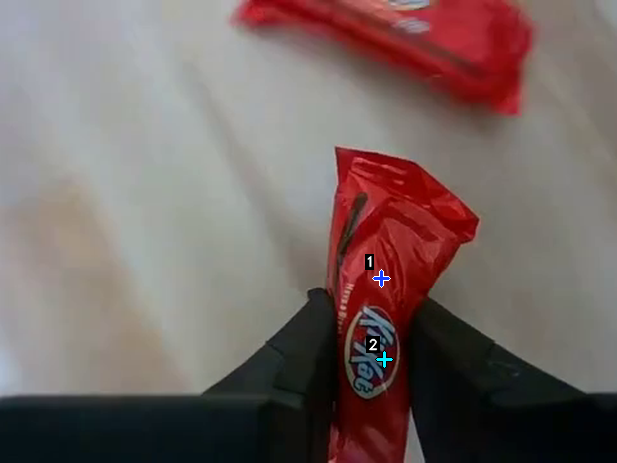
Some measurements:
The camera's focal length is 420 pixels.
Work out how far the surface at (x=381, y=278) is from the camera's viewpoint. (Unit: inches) About 3.5 inches from the camera.
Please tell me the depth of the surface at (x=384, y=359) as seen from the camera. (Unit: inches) Depth: 3.4 inches.
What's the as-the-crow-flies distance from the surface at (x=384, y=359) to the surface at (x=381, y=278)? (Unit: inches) Best guess: 0.7 inches.
